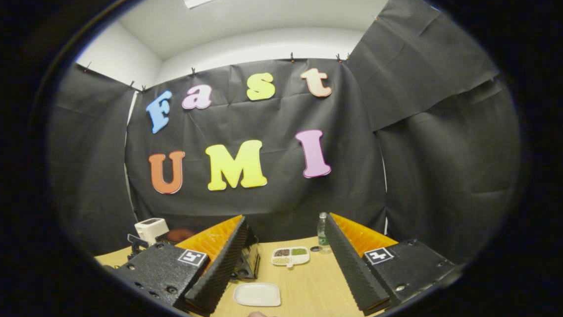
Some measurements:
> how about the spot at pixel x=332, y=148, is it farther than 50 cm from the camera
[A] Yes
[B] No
[A] Yes
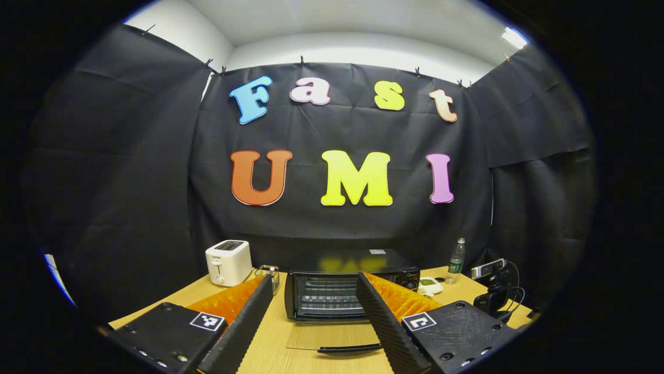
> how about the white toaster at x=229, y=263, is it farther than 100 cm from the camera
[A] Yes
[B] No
[B] No
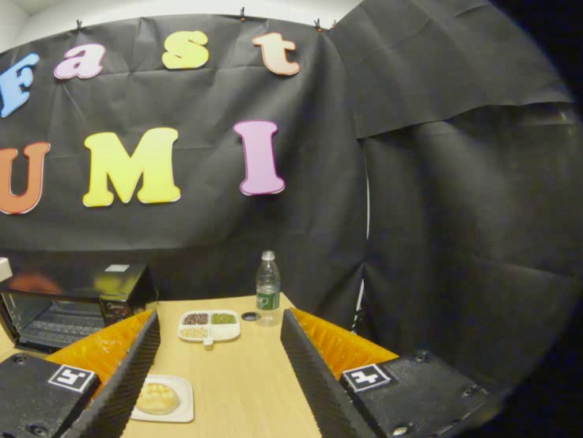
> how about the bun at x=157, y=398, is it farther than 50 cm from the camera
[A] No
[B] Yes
[A] No
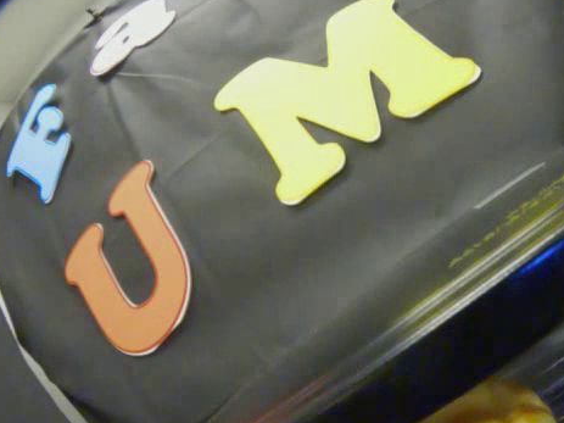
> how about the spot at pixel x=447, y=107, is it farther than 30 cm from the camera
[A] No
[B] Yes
[B] Yes
